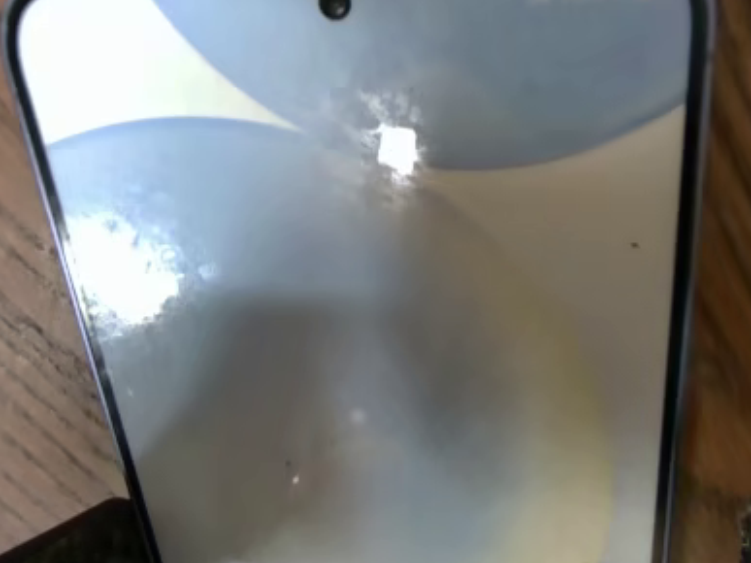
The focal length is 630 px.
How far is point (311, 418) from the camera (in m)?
0.083
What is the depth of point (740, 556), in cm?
9.7
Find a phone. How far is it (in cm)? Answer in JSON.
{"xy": [369, 150], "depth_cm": 7.0}
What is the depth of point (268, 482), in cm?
8.7
